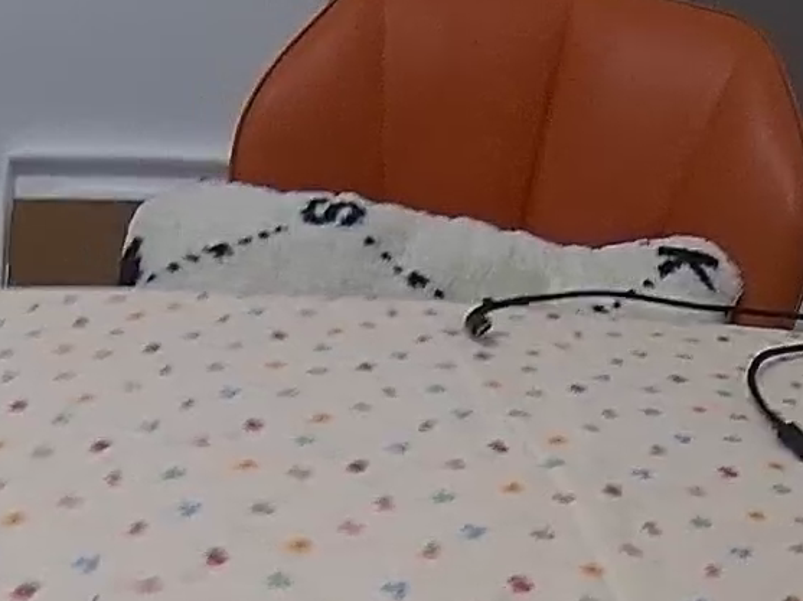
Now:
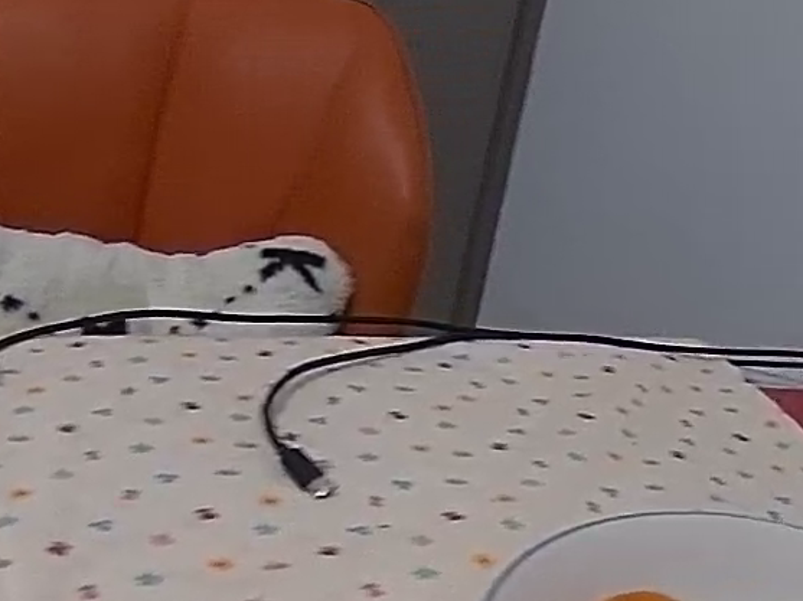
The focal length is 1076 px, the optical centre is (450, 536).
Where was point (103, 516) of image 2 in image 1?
[640, 466]
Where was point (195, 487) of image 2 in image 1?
[710, 449]
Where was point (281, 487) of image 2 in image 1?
[782, 455]
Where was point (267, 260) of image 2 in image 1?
[664, 257]
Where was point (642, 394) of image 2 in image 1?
out of view
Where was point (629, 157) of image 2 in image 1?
out of view
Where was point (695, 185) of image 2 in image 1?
out of view
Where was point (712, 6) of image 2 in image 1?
out of view
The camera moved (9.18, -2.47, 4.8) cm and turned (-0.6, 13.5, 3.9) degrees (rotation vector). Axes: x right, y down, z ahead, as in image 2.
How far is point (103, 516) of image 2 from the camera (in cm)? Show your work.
Match in image 1: (640, 466)
Lens distortion: too large to triangulate
Depth by eye ~ 35.1 cm
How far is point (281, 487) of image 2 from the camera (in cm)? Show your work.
Match in image 1: (782, 455)
Lens distortion: too large to triangulate
Depth by eye ~ 39.1 cm
